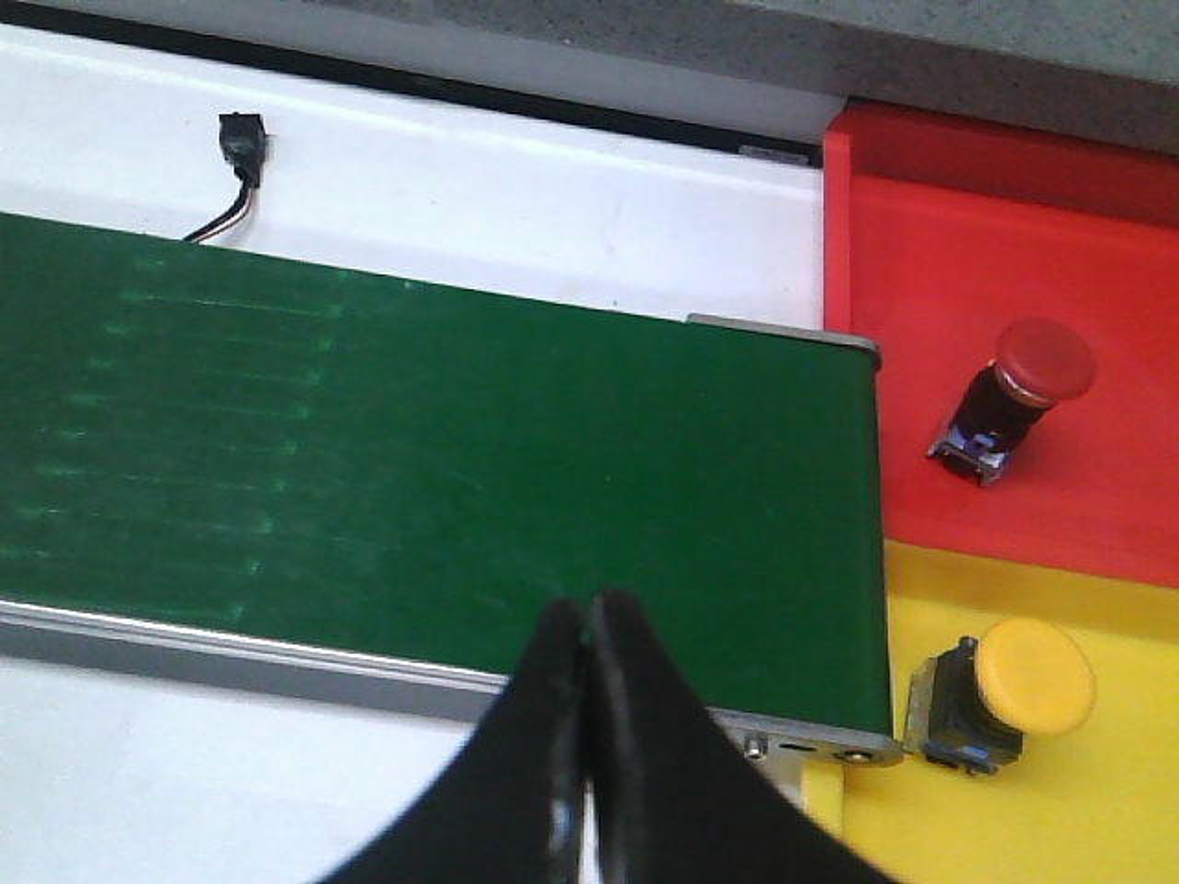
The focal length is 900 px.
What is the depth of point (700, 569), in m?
0.307
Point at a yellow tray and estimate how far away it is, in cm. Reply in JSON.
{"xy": [1106, 811], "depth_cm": 34.4}
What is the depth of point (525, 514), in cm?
31.1
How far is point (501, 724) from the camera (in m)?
0.082
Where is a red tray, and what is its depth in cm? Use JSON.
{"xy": [958, 242], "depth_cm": 48.9}
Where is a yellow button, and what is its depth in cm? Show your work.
Position in the image: (1015, 686)
Edge pixels: (977, 677), (1095, 677)
Span in the image = 1095 − 977 = 118 px
True span ≈ 3.7 cm
Distance from the camera = focal length × true span ÷ span in the image = 900 × 3.7 ÷ 118 = 28.2 cm
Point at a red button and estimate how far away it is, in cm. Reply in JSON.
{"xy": [1027, 382], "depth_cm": 35.5}
